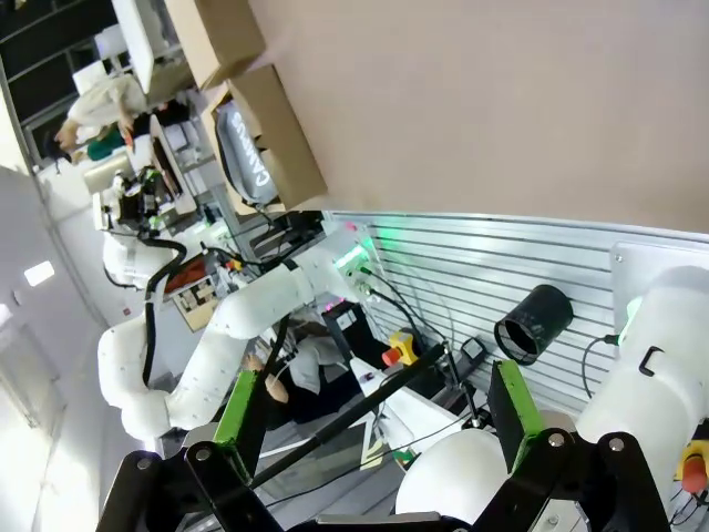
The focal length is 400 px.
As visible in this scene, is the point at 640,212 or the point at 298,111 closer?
the point at 640,212

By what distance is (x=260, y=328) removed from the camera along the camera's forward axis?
882 millimetres

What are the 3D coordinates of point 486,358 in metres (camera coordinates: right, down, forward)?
(0.274, 0.174, 0.795)

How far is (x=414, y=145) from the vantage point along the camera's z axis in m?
0.446

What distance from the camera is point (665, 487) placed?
0.700 ft

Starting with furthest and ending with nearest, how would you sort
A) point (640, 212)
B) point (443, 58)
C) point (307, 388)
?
point (307, 388) > point (443, 58) > point (640, 212)

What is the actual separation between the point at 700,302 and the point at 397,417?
3.036ft

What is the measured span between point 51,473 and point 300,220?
2.526 m

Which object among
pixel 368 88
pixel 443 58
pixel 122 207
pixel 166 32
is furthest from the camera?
pixel 166 32

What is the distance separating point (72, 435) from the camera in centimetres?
233.8

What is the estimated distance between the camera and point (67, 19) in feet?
11.745

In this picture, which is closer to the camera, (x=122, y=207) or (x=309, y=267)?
(x=122, y=207)

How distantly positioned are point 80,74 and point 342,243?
16.818ft

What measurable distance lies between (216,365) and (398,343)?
44.3 cm

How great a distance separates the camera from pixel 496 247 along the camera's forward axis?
621mm

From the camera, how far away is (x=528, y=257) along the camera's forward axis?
570 mm

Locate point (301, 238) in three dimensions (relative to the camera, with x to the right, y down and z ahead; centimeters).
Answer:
(-39.1, -26.3, 296.6)

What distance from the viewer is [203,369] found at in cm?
85.7

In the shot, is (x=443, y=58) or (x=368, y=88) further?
(x=368, y=88)

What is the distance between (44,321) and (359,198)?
3.847m

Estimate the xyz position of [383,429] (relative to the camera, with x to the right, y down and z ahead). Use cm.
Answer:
(9.5, 50.5, 125.1)

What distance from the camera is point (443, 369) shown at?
0.932 metres

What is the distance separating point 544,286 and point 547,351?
0.453 ft
